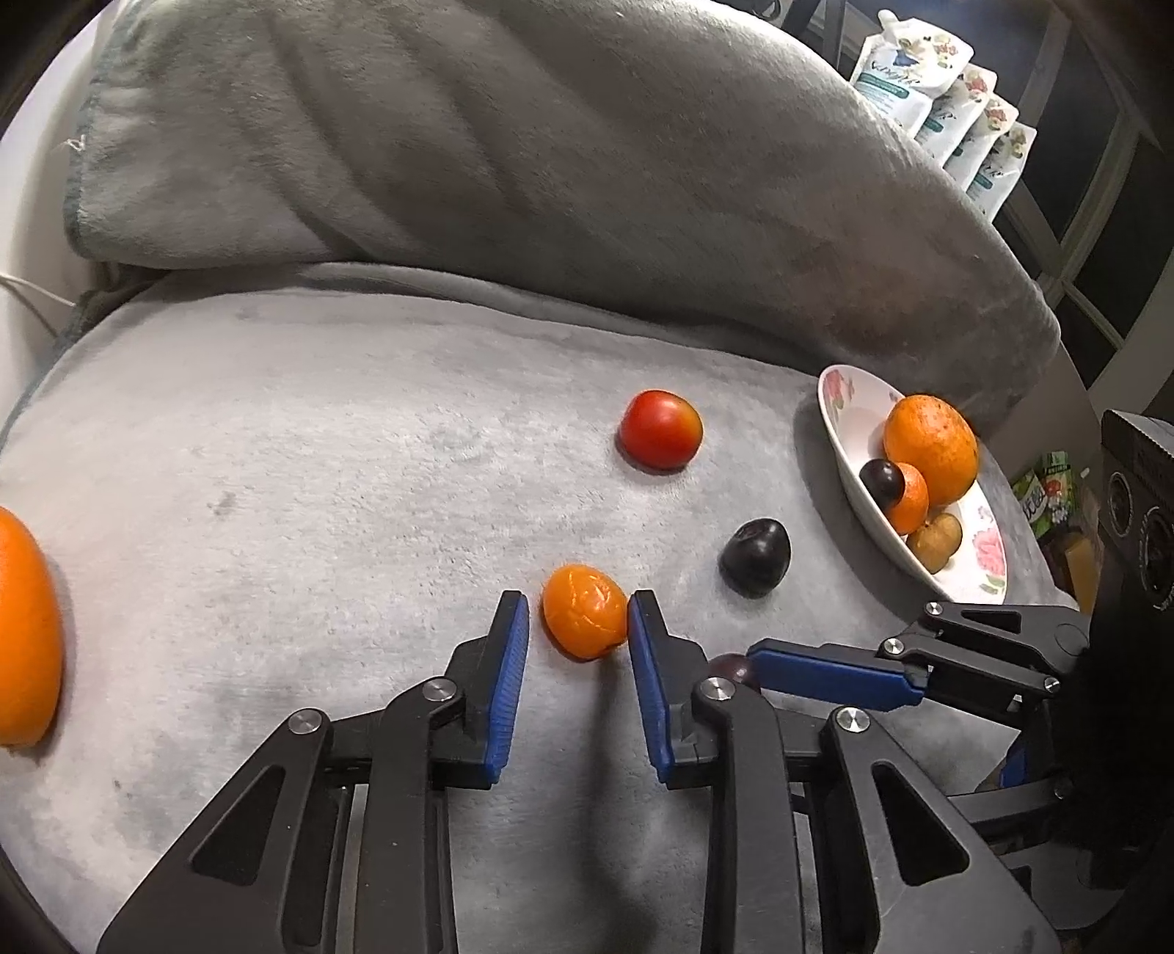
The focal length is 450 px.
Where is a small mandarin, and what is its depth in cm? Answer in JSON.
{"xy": [585, 611], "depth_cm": 12.0}
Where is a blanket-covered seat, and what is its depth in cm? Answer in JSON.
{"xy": [294, 456], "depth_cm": 13.7}
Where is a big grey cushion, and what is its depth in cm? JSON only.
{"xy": [514, 147], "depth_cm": 15.5}
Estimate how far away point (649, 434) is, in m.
0.17
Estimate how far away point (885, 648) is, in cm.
10.8
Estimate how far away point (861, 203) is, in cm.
17.5
